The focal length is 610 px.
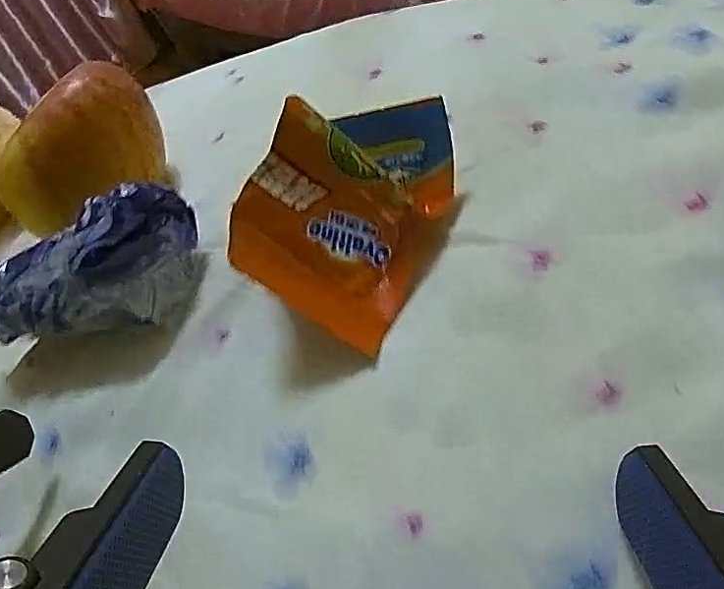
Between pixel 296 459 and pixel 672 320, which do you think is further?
pixel 296 459

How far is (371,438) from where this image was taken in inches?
5.93

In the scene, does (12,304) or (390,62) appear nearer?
(12,304)

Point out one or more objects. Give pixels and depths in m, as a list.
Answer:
- orange packet [339, 232]: 0.173 m

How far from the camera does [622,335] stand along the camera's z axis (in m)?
0.135

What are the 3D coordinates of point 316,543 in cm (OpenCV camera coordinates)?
(-1.1, 6.0, 13.8)

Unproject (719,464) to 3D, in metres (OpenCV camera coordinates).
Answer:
(0.072, 0.035, 0.105)

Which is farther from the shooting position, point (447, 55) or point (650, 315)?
point (447, 55)

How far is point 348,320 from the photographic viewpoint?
6.68 inches

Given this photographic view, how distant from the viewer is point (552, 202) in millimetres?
171

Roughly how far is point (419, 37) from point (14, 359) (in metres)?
0.251

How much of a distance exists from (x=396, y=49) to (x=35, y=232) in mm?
196

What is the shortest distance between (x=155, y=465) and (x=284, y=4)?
3.318 ft

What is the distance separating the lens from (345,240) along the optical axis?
0.173 metres

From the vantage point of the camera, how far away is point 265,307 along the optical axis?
200 mm

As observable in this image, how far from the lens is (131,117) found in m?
0.264

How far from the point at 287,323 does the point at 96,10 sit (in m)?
2.354

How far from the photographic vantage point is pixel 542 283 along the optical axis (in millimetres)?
156
